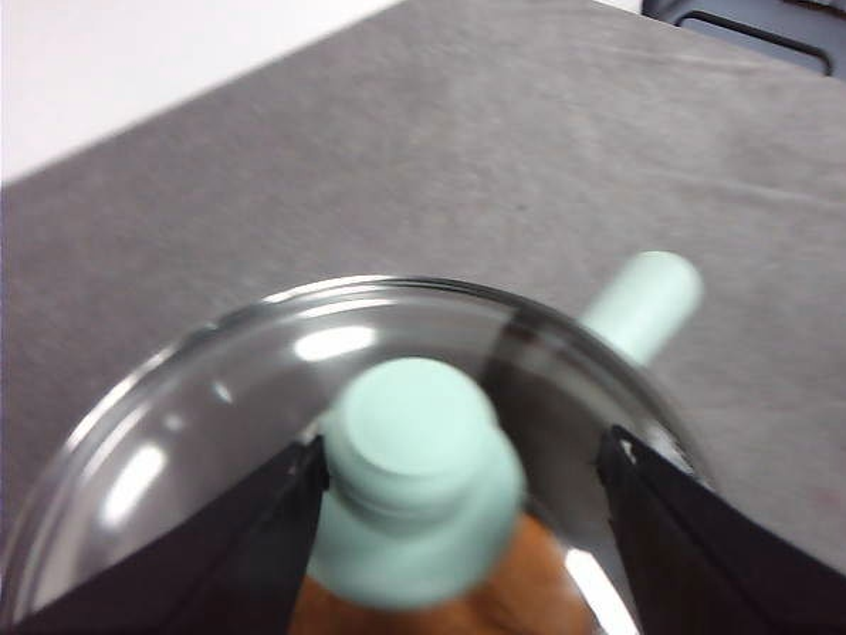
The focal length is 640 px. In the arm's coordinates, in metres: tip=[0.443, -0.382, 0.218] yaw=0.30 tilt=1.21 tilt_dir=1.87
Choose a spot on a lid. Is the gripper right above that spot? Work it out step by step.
Lid: pixel (224, 397)
Where the gripper would land: (470, 449)
Gap right in the picture ≈ -0.068 m
Gap up in the picture ≈ 0.046 m
Picture right, in the arm's axes = (cos(yaw), sin(yaw)) = (cos(0.30), sin(0.30)) = (0.955, 0.296)
Picture up, in the arm's axes = (-sin(yaw), cos(yaw)) = (-0.296, 0.955)
Move = gap right * picture right + gap up * picture up = -0.068 * (0.955, 0.296) + 0.046 * (-0.296, 0.955) = (-0.079, 0.024) m
Target = tip + move = (0.443, -0.382) + (-0.079, 0.024) = (0.364, -0.358) m
Distance to move = sqrt((-0.079)^2 + 0.024^2) = 0.083 m
Lined up (within 0.02 m)? 0.083 >= 0.02, so no
